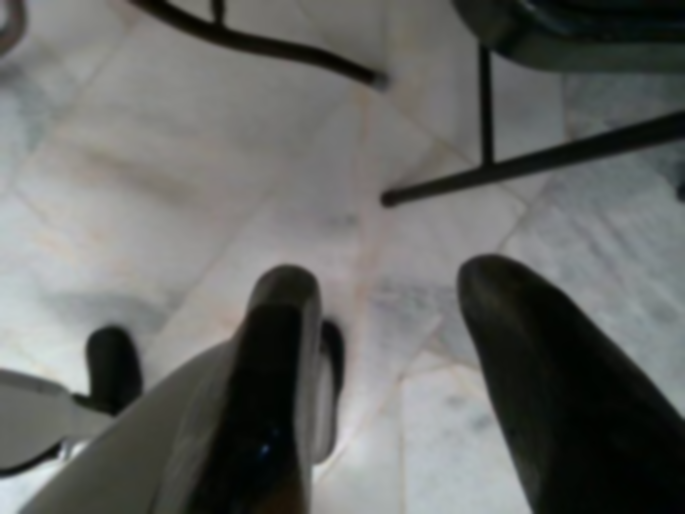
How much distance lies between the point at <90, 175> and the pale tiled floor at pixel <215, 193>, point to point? 191 mm
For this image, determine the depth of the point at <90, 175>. 638 mm
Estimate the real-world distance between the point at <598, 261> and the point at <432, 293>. 255 mm
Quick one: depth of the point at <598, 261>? 640 mm
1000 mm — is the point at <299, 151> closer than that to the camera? Yes
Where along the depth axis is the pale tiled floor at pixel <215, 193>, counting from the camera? 635 mm
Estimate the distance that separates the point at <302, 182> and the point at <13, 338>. 486 mm
